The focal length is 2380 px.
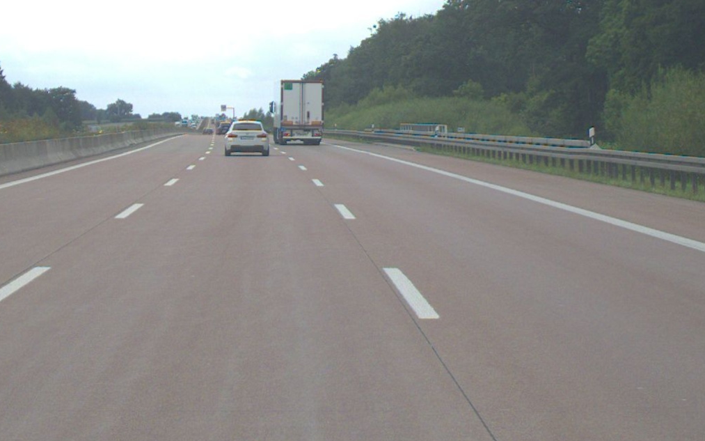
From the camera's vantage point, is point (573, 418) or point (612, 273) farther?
point (612, 273)

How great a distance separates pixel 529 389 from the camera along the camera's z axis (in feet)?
44.3

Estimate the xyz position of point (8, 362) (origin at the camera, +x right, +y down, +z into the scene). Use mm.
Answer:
(-2113, 866, 14632)

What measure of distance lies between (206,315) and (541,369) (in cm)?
425

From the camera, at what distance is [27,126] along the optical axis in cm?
6704

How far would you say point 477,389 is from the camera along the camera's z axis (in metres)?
13.5

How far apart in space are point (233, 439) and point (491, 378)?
9.96 feet

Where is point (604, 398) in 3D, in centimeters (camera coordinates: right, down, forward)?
(138, 97, 1312)

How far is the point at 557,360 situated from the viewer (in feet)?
49.6

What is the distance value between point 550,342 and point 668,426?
4218mm

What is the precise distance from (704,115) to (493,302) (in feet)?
152

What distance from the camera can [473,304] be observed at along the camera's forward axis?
756 inches

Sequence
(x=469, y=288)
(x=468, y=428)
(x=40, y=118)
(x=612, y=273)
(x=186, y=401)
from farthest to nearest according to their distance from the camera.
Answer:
1. (x=40, y=118)
2. (x=612, y=273)
3. (x=469, y=288)
4. (x=186, y=401)
5. (x=468, y=428)

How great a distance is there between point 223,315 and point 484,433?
22.4 feet

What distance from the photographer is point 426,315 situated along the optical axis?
1839cm

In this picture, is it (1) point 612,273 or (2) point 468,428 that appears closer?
(2) point 468,428

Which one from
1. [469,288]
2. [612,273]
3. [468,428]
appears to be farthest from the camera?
[612,273]

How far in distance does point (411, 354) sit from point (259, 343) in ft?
4.29

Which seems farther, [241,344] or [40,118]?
[40,118]

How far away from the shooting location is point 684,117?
66.3m

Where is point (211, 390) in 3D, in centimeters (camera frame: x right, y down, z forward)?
(-79, 94, 1333)

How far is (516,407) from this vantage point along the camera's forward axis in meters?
12.6

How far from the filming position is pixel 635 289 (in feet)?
69.7
